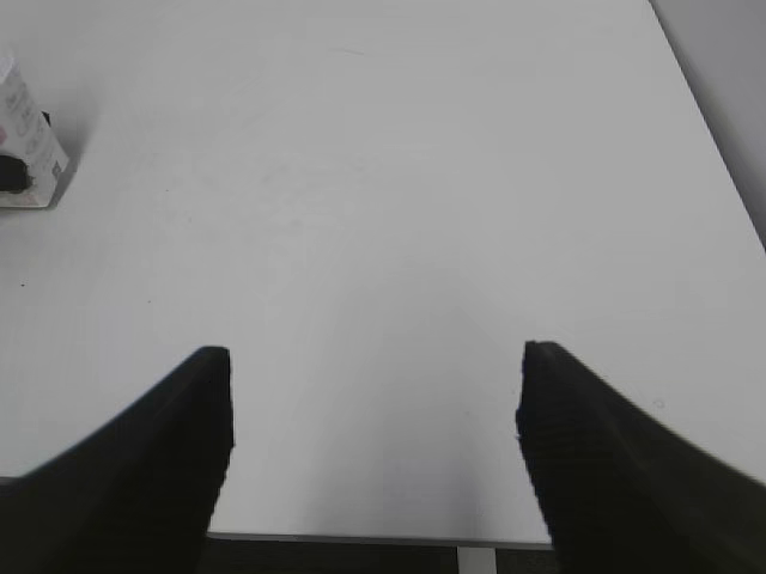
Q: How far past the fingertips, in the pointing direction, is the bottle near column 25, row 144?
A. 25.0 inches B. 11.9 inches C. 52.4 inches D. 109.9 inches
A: B
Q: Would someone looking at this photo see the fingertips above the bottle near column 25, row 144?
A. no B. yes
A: A
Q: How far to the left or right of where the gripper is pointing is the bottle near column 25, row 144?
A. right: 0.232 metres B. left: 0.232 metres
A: B
